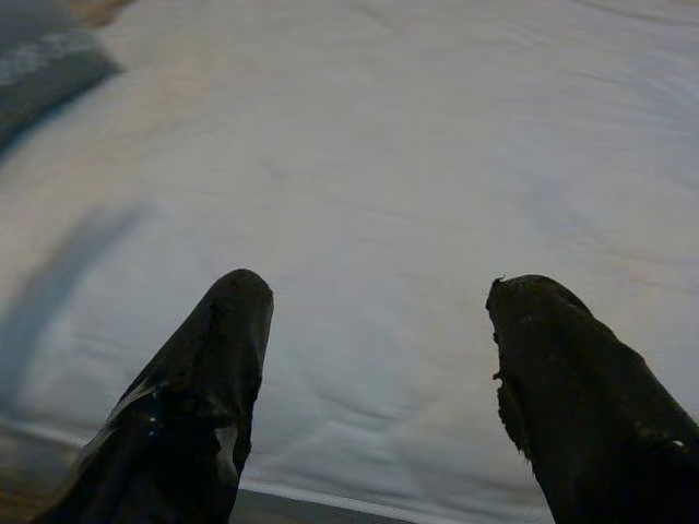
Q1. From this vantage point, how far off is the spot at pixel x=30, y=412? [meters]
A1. The depth is 0.339m.

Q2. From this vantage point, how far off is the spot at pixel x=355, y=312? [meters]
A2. The depth is 0.307m.

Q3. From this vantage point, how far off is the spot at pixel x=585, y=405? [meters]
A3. The depth is 0.065m.

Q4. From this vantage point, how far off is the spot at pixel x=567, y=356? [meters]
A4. The depth is 0.071m.

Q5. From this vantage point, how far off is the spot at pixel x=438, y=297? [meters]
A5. The depth is 0.306m.

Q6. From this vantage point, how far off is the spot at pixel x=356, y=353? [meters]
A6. The depth is 0.295m.

